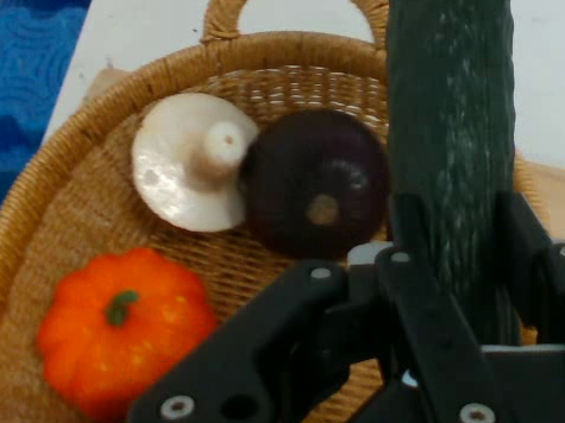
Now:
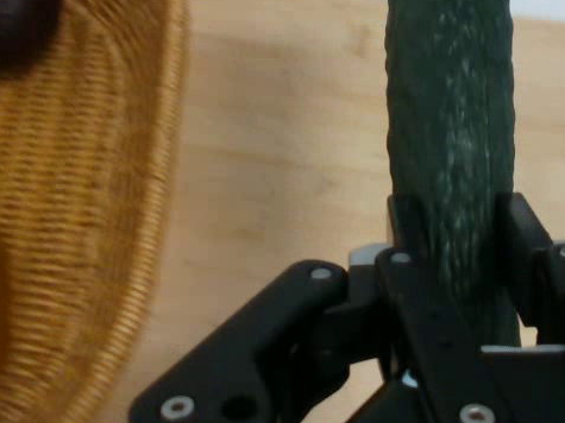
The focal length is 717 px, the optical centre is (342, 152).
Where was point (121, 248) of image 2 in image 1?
out of view
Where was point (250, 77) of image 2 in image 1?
hidden
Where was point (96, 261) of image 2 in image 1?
out of view
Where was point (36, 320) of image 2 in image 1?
out of view
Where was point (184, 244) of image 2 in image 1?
out of view
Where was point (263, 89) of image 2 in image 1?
out of view
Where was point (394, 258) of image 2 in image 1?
on the gripper
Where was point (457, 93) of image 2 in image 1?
moved
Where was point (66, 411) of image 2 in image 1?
out of view
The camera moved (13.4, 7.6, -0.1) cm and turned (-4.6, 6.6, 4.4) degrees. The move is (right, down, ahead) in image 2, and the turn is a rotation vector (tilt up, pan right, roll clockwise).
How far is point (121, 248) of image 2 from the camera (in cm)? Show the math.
Match in image 1: out of view, so can't triangulate
Depth by eye ≈ 35.5 cm
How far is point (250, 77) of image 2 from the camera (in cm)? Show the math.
Match in image 1: hidden, so can't triangulate
Depth by eye ≈ 41.9 cm
